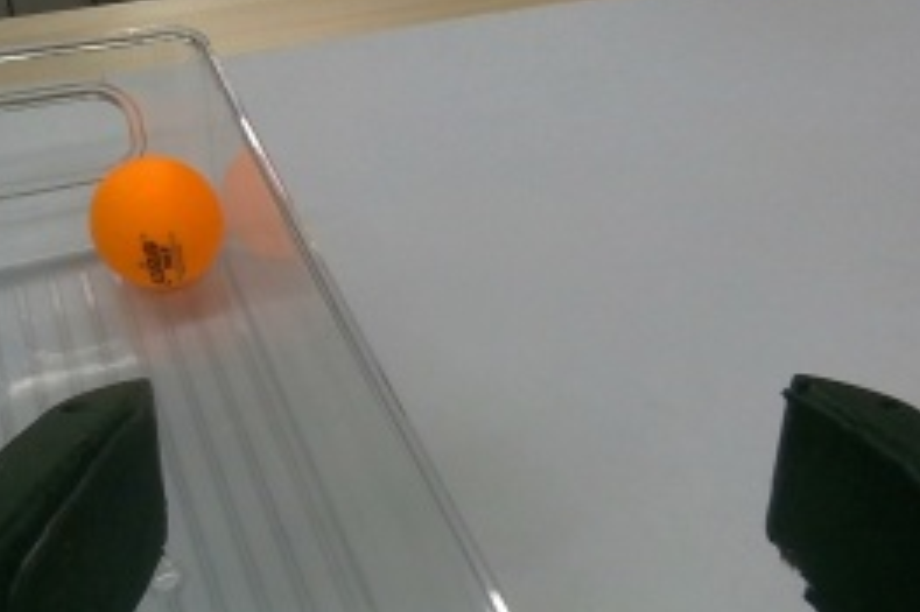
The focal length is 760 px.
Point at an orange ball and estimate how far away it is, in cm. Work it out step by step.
Location: (159, 222)
Edges: (157, 155), (157, 288)
Apparent span = 288 - 155 = 133 px
Real span ≈ 4.0 cm
Distance = focal length · real span / apparent span = 760 · 4.0 / 133 = 22.9 cm
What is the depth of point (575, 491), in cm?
21.9
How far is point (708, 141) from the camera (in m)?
0.33
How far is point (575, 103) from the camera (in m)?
0.34
